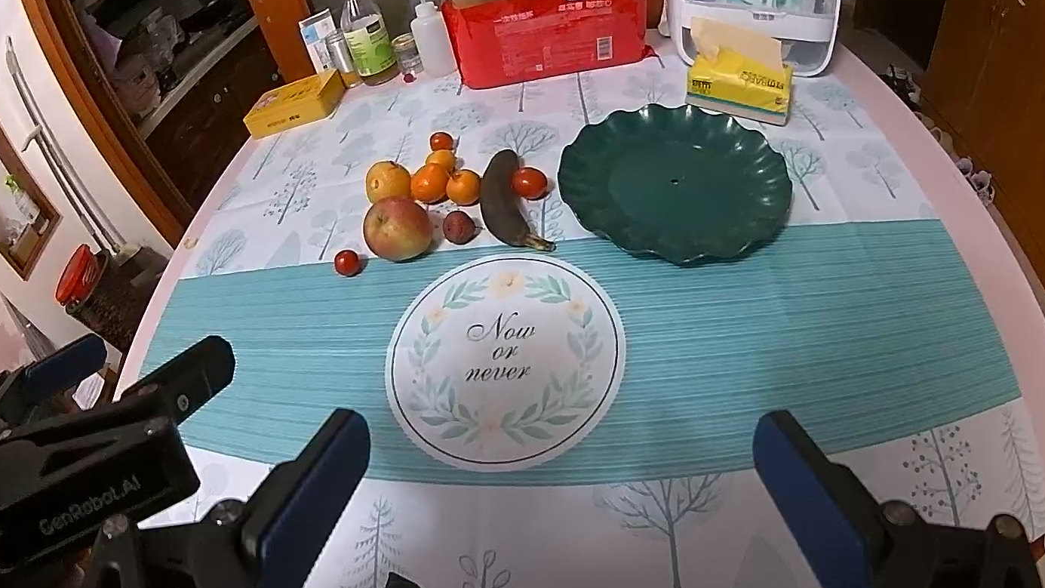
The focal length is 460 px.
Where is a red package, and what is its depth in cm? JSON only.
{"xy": [553, 39], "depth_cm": 59.3}
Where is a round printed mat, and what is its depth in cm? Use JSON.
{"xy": [505, 364], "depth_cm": 36.8}
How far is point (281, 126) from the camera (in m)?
0.69
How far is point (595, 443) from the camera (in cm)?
32.0
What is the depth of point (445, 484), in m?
0.31
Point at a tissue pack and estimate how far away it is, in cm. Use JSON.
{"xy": [742, 84], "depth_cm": 50.8}
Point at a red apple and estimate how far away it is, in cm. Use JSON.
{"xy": [398, 228], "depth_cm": 41.2}
